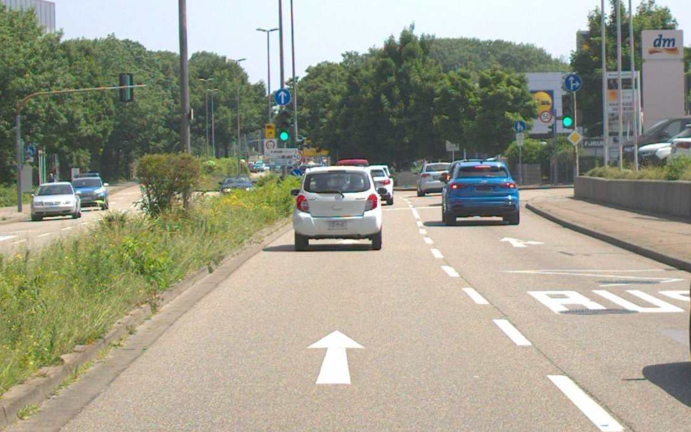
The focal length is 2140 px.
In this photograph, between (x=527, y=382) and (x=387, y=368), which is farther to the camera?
(x=387, y=368)

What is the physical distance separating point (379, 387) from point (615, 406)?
1918mm

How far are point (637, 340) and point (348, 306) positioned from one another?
504 centimetres

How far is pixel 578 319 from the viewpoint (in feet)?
70.4

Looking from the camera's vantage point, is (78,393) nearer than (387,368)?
Yes

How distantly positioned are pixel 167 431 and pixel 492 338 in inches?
287

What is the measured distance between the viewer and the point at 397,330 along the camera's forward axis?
20.2 metres

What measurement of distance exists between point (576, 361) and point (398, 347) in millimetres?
1821

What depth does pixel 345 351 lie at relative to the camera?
17803 millimetres

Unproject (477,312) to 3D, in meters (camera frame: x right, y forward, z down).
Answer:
(1.38, 22.41, 1.01)

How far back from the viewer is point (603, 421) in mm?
13001

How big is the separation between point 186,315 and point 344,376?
650 cm

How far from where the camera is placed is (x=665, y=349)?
1838cm

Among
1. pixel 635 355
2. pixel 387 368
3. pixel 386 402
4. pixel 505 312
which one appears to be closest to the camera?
pixel 386 402

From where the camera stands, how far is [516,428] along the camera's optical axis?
12.6 metres

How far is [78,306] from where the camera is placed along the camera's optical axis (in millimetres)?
17026

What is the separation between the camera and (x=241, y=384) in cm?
1517

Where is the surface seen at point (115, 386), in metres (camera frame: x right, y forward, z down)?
(-1.61, 15.04, 1.18)

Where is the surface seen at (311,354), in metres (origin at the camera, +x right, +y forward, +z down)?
(-0.28, 17.47, 1.13)

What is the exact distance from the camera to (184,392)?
47.7 feet

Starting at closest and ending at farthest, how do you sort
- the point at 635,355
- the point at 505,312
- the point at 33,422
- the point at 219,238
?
1. the point at 33,422
2. the point at 635,355
3. the point at 505,312
4. the point at 219,238

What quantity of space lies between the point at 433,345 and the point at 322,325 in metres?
2.22

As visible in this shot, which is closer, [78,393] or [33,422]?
[33,422]
